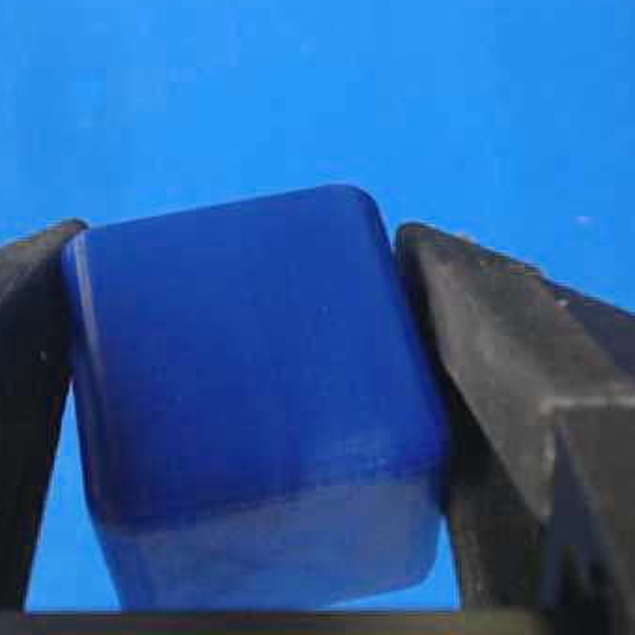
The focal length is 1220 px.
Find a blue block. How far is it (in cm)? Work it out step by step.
Pixel: (262, 421)
Edge pixels: (80, 439), (431, 376)
Size in the image = √((431 − 80)² + (439 − 376)²) = 357 px
True size ≈ 3.5 cm
Depth = focal length × true size ÷ size in the image = 1220 × 3.5 ÷ 357 = 12.0 cm
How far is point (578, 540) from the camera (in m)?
0.087
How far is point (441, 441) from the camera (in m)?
0.116
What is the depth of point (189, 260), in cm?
12.8
